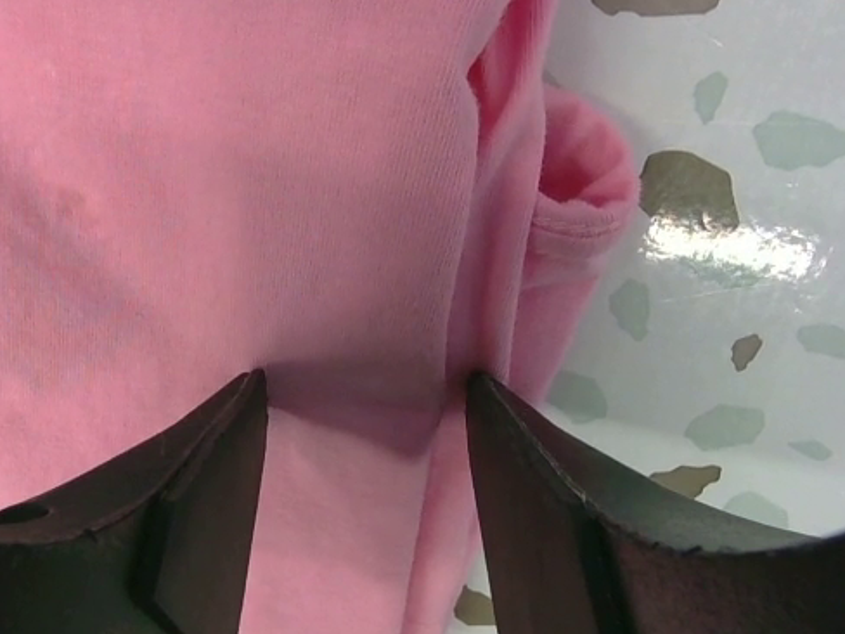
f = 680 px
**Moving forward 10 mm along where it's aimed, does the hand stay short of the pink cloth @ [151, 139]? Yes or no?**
yes

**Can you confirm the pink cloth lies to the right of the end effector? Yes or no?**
no

